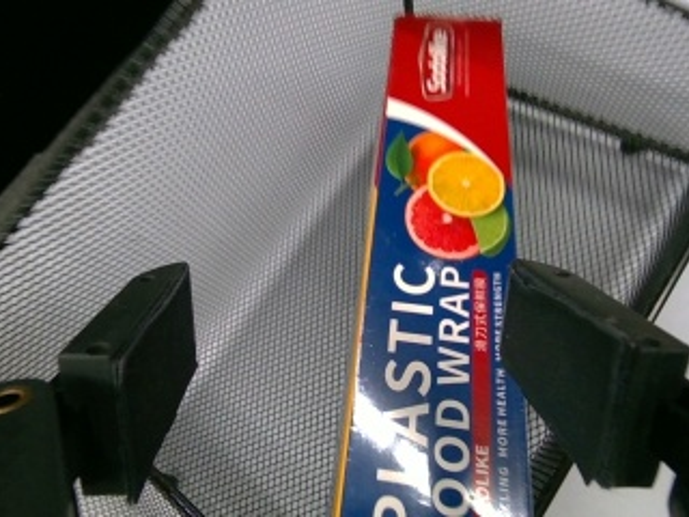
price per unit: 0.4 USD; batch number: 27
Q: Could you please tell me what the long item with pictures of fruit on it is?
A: A box of plastic food wrap
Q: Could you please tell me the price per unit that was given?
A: 0.4 USD
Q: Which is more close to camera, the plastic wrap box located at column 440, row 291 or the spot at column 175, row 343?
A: the spot at column 175, row 343
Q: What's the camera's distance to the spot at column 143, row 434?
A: 7.0cm
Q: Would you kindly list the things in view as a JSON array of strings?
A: ["plastic food wrap box", "mesh basket", "black gripper fingers"]
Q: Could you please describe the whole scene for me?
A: A long red and blue box of plastic food wrap, printed with citrus fruit, lies in a mesh container with dark edges. Two black gripper fingers reach in from the left and right sides of the view.
